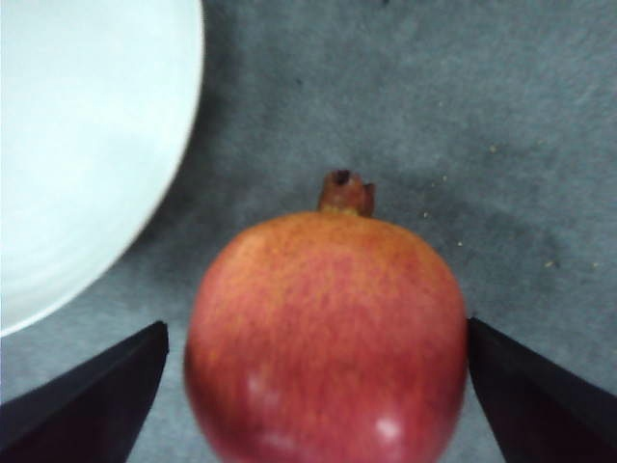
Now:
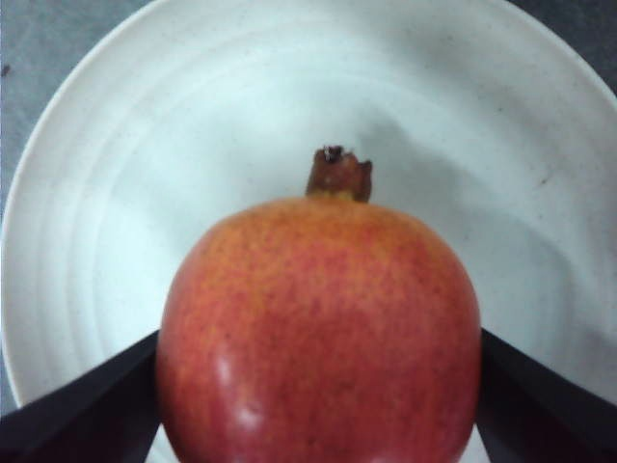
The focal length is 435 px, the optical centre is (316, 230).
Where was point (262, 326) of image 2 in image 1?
moved
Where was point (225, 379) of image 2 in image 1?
moved
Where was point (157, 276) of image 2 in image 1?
out of view
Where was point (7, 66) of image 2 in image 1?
out of view
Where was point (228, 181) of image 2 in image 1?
out of view
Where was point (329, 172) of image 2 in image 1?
moved
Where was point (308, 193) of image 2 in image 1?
moved
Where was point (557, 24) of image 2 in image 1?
out of view
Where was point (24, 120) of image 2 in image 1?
out of view
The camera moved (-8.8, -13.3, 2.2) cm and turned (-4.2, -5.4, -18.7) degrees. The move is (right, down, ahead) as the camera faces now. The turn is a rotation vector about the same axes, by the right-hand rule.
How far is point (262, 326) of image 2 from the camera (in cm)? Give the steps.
Match in image 1: it moved, so can't triangulate
Estimated depth ≈ 7.6 cm
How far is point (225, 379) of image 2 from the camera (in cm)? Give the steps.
Match in image 1: it moved, so can't triangulate
Estimated depth ≈ 7.5 cm
